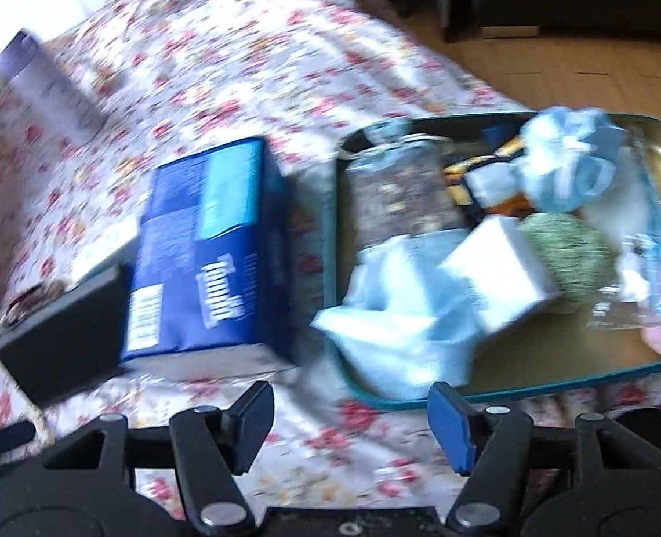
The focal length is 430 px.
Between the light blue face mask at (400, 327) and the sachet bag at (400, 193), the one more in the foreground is the light blue face mask.
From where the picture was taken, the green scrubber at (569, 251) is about 0.221 m away.
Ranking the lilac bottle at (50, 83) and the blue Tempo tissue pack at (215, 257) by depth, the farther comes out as the lilac bottle.
